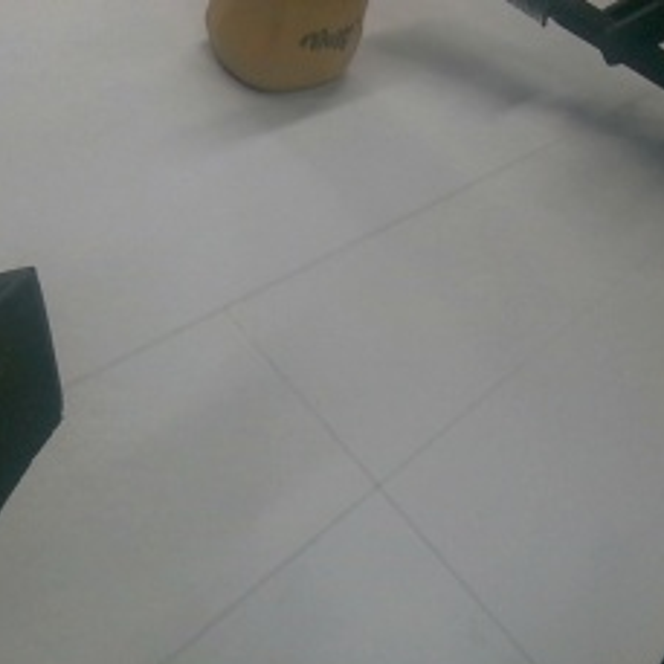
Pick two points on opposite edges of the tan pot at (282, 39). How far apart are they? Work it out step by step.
True size: about 7.8 cm
Edge pixels: (213, 44), (358, 44)
Size in pixels = 358 - 213 = 145 px
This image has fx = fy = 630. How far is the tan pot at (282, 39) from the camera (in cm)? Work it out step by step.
Depth = focal length * true size / size in pixels = 630 * 7.8 / 145 = 33.9 cm
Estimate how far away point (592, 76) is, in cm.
45.9
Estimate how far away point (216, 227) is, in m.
0.28
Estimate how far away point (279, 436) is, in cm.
22.7
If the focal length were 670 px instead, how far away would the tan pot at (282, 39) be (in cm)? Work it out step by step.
Depth = focal length * true size / size in pixels = 670 * 7.8 / 145 = 36.0 cm
